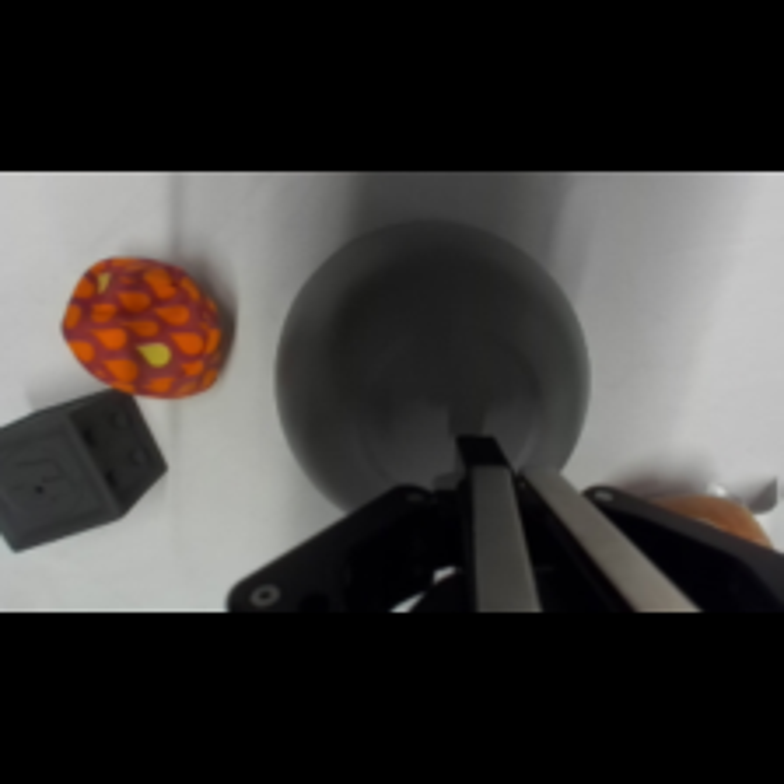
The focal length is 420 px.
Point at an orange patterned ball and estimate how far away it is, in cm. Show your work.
Position in the image: (141, 327)
Opposite edges: (143, 260), (143, 393)
Size in the image = 393 - 260 = 133 px
Real size ≈ 5.9 cm
Distance = focal length * real size / size in the image = 420 * 5.9 / 133 = 18.6 cm
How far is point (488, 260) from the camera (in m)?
0.190
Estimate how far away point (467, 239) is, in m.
0.199
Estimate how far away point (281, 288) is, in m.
0.228
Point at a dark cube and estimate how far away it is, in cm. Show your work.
Position in the image: (68, 470)
Opposite edges: (54, 411), (93, 527)
Size in the image = sqrt((93 - 54)^2 + (527 - 411)^2) = 122 px
Real size ≈ 5.7 cm
Distance = focal length * real size / size in the image = 420 * 5.7 / 122 = 19.6 cm
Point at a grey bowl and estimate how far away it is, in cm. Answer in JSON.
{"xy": [411, 337], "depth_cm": 18.2}
